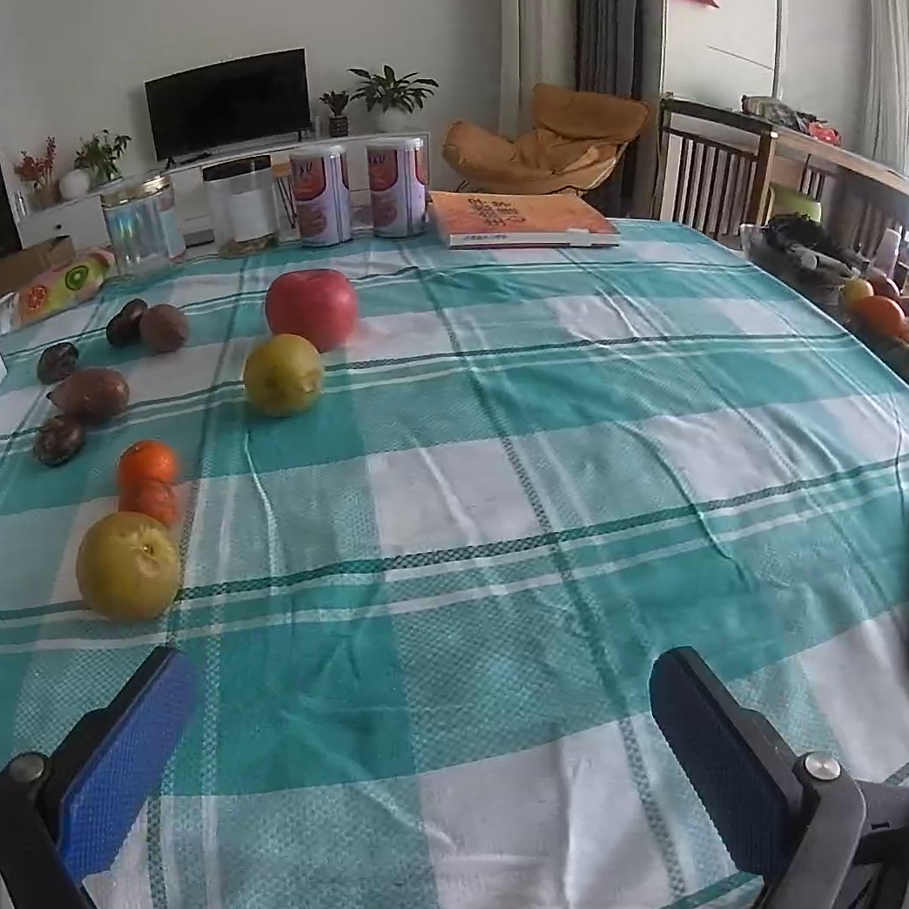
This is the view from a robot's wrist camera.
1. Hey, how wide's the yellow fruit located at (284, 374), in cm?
Probably around 5.0 cm.
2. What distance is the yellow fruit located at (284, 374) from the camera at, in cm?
I'd estimate 30.1 cm.
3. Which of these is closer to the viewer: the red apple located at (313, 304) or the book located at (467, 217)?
The red apple, by the look of it.
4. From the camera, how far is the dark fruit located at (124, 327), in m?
The camera is 0.407 m from the dark fruit located at (124, 327).
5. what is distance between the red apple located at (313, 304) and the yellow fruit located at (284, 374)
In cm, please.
I get 8.0 cm.
